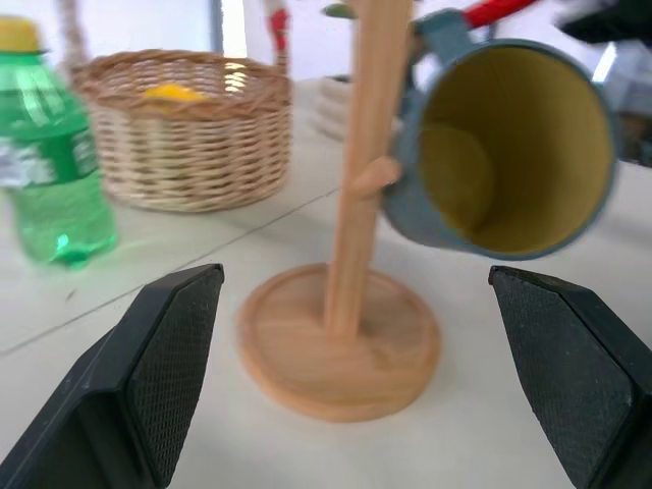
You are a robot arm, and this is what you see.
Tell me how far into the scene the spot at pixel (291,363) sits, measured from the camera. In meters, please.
around 0.231 meters
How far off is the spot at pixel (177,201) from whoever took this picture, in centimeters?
around 35.6 centimeters
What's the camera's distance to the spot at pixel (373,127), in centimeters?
around 17.2 centimeters
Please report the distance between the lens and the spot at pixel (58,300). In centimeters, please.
around 28.6 centimeters
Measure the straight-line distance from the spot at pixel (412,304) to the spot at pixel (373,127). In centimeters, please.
around 13.9 centimeters
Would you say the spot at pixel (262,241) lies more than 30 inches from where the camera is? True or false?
false
